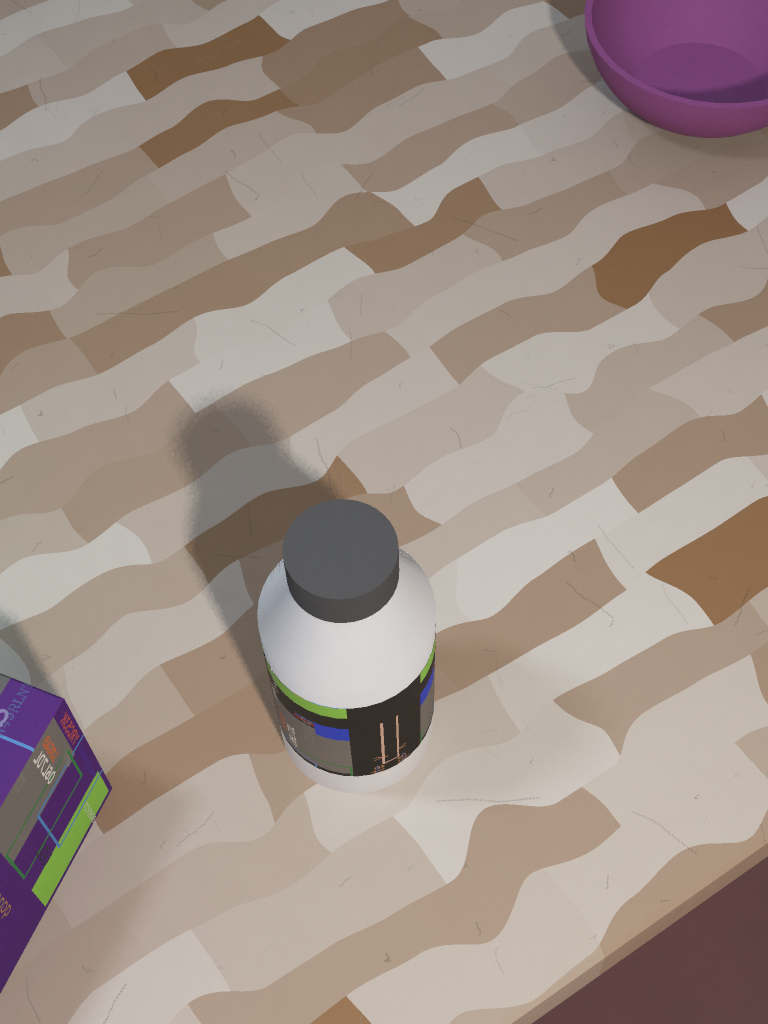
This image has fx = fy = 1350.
Query: How much is the distance from the bottle at [350, 648] to the spot at [305, 698]?
[A] 0.027 metres [B] 0.015 metres
Result: [A]
Query: Judge whether the bottle at [350, 648] lies more than 0.5 metres away from the camera.
[A] No [B] Yes
Result: [A]
Query: Give me the depth of the spot at [175, 137].
[A] 0.589 metres [B] 0.890 metres
Result: [A]
Query: dist the spot at [98, 810] to the spot at [205, 94]?
[A] 1.154 metres [B] 0.332 metres [C] 2.149 metres [D] 0.619 metres
Result: [B]
Query: Is the spot at [98, 810] less than 0.2 metres out from the lens?
[A] Yes [B] No
Result: [B]
Query: Find the distance between the spot at [536, 234] and the camera.
[A] 0.376 metres [B] 0.554 metres [C] 0.255 metres
Result: [B]
Query: In this image, is the spot at [205, 94] over 1 metre away from the camera?
[A] No [B] Yes
Result: [A]
